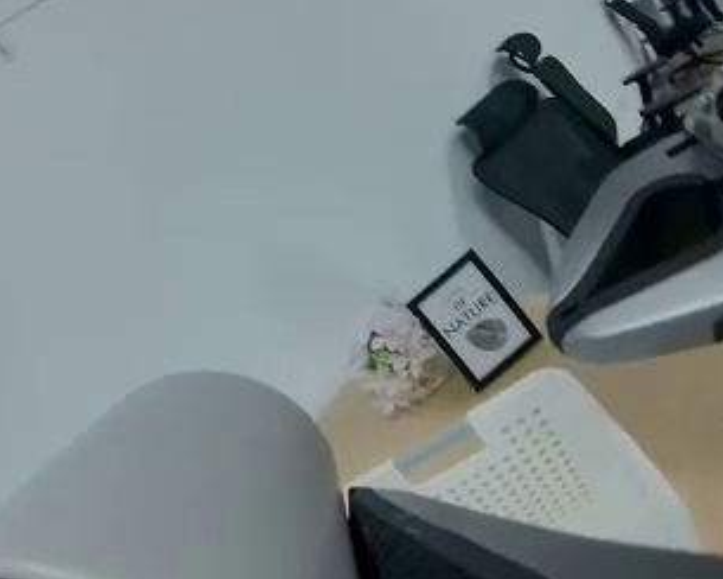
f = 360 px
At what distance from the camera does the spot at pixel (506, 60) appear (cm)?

146.5 cm.

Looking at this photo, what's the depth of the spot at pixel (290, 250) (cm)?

92.6 cm.

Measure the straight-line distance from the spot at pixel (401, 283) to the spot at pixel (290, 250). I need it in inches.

14.3 in.

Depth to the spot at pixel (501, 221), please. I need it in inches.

53.7 in.

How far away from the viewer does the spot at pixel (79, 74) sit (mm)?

669 mm.

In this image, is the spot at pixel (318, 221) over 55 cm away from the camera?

Yep.

